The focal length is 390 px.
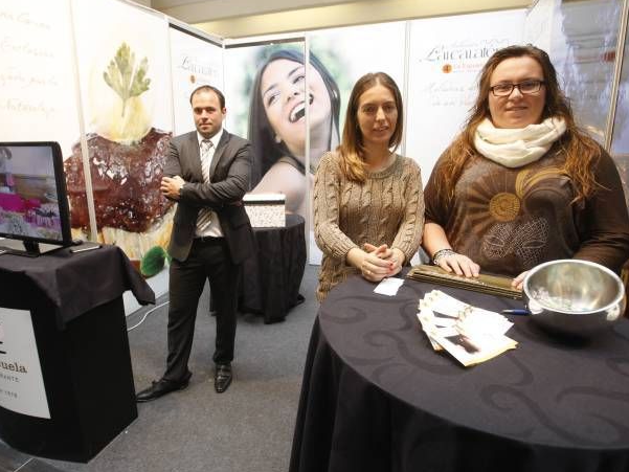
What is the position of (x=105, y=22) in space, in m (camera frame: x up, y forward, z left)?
(1.58, 2.85, 1.55)

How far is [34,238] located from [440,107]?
370 cm

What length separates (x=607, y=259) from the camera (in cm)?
127

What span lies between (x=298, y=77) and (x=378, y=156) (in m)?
3.17

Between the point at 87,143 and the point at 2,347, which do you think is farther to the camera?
the point at 87,143

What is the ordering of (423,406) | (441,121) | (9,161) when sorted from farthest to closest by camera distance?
1. (441,121)
2. (9,161)
3. (423,406)

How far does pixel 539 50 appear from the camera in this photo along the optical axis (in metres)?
1.33

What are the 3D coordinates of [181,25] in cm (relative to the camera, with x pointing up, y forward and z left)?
(200, 369, 127)

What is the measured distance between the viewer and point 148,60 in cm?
327

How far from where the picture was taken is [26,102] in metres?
2.29

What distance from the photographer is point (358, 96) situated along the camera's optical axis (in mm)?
1497

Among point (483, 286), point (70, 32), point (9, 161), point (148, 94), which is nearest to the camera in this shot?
point (483, 286)

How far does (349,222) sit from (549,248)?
2.28 feet

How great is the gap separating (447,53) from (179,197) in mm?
3200

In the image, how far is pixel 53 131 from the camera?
250 cm

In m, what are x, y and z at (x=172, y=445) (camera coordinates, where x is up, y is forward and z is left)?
(-1.00, 1.86, 0.68)

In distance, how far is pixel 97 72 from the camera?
282 cm

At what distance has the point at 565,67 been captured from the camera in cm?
244

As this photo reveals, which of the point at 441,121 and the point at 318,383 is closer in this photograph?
the point at 318,383

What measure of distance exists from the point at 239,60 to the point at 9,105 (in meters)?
2.77

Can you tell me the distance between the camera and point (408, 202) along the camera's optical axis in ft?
5.13

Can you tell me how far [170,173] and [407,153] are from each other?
285 cm

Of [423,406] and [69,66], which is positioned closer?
[423,406]
